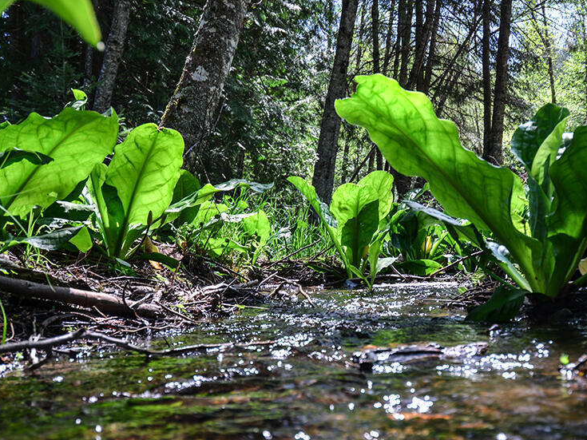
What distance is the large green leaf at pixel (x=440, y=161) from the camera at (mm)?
around 1224mm
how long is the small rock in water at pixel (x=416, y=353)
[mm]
around 212mm
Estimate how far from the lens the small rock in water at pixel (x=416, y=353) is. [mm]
around 965mm
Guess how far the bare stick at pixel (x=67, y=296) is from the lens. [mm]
around 1238mm
